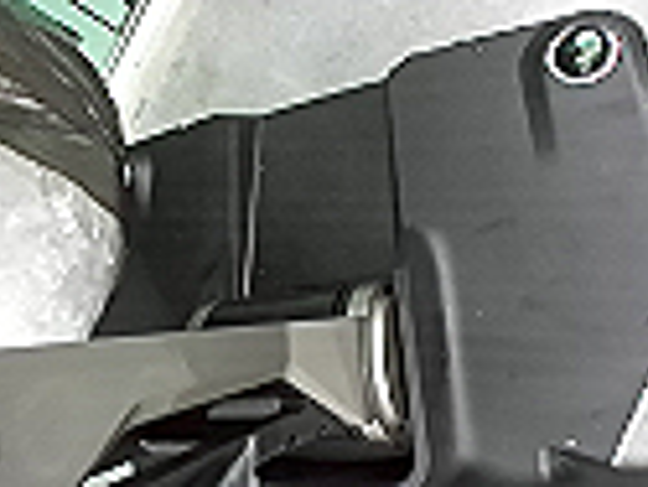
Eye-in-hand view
Q: How far off is the floor at (x=277, y=54) from whoever took this picture? Answer in a sentence.
A: The estimated depth of the floor at (x=277, y=54) from the camera is 32.0 in.
Q: What's the front-to-back distance from the surface at (x=287, y=209) to the surface at (x=292, y=59), relative to the camera? Answer in a sentence.
A: With the surface at (x=287, y=209) set to zero depth, the surface at (x=292, y=59) sits at 10.2 in.
Q: How far is the surface at (x=531, y=251) from me, looking through this camera? Answer in a sentence.
A: The depth of the surface at (x=531, y=251) is 15.8 in.
Q: which of the surface at (x=152, y=442) and the surface at (x=640, y=147) does the camera see from farther away
Answer in a sentence.
A: Out of the surface at (x=152, y=442) and the surface at (x=640, y=147), the one further from the camera is the surface at (x=640, y=147).
Q: What's the distance between the surface at (x=583, y=194) and the floor at (x=277, y=54)? Answer in a sentence.
A: The floor at (x=277, y=54) lies at a distance from the surface at (x=583, y=194) of about 23.3 in.
Q: The surface at (x=531, y=251) to the surface at (x=152, y=442), how far? Answer in a sentence.
A: The distance of the surface at (x=531, y=251) from the surface at (x=152, y=442) is about 12.8 in.
Q: Does the surface at (x=370, y=406) appear deeper in the image than the surface at (x=583, y=194)?
A: no
